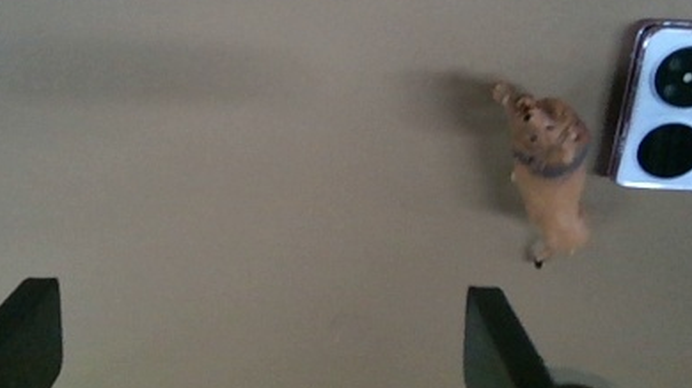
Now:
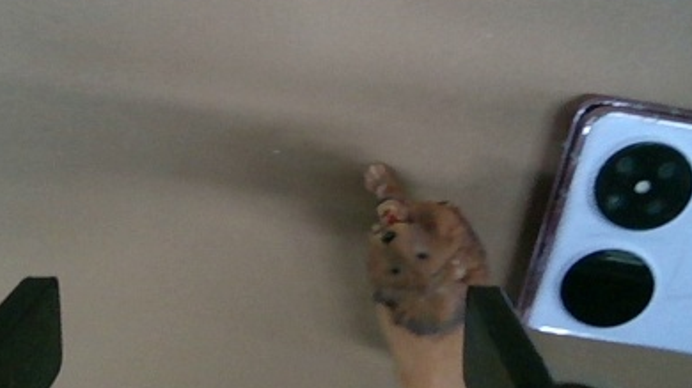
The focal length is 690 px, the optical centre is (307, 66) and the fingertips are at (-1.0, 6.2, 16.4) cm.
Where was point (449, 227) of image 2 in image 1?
[562, 111]
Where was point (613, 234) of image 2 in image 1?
[670, 112]
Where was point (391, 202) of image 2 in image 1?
[525, 98]
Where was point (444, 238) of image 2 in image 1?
[560, 117]
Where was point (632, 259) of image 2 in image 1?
[686, 128]
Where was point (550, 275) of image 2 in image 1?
[629, 145]
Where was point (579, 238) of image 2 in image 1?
[647, 117]
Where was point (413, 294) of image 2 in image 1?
[546, 150]
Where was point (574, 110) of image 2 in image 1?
[636, 30]
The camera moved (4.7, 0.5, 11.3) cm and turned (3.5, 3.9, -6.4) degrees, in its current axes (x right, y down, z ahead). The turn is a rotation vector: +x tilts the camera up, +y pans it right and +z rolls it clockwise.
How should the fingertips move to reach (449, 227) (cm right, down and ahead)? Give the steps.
Same point in image 1: (562, 111)
Lens distortion: small
Without the rotation = (562, 111) rotated by (-3.5, -3.9, 6.4) degrees = (503, 177)
Shift in x = 503 - 449 = 54 px
Pixels from centre = 503 - 307 = 196 px
Depth = (focal length * move right - pixels from centre * move ahead) / shift = (690 * 4.7 - 196 * 11.3) / 54 = (3243 - 2214.8) / 54 = 1028.2 / 54 = 19.0 cm
Right of the camera = (x - centre x) * depth / focal length = (449 - 307) * 19.0 / 690 = 3.9 cm
Down from the camera = (y - centre y) * depth / focal length = (227 - 66) * 19.0 / 690 = 4.4 cm
Offset = (right, down, depth) - fingertips = (3.9, 4.4, 19.0) - (-1.0, 6.2, 16.4) = (4.9, -1.8, 2.6) cm
Between the fingers? no
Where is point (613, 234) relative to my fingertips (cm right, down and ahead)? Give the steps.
Same point in image 1: (670, 112)
Lens distortion: small
Without the rotation = (670, 112) rotated by (-3.5, -3.9, 6.4) degrees = (605, 189)
Shift in y = 189 - 234 = -45 px
Pixels from centre = 189 - 66 = 123 px
Depth = (focal length * move down - pixels from centre * move ahead) / shift = (690 * 0.5 - 123 * 11.3) / (-45) = (345 - 1389.9) / (-45) = -1044.9 / (-45) = 23.2 cm
Right of the camera = (x - centre x) * depth / focal length = (613 - 307) * 23.2 / 690 = 10.3 cm
Down from the camera = (y - centre y) * depth / focal length = (234 - 66) * 23.2 / 690 = 5.6 cm
Offset = (right, down, depth) - fingertips = (10.3, 5.6, 23.2) - (-1.0, 6.2, 16.4) = (11.3, -0.6, 6.8) cm
Between the fingers? no
